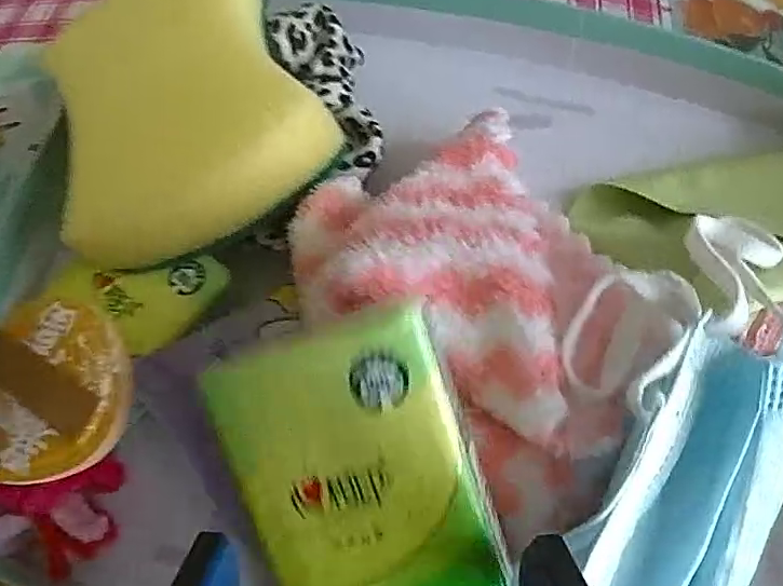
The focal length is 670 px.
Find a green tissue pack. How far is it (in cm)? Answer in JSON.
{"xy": [361, 464], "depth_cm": 12.5}
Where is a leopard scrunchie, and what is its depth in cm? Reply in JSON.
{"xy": [316, 43], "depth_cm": 19.6}
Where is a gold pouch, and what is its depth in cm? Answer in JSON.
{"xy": [53, 391], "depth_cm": 15.6}
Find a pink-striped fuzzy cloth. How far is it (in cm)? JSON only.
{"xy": [436, 228], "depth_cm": 14.1}
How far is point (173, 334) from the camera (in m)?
0.179
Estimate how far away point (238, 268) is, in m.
0.187
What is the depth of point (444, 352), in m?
0.132
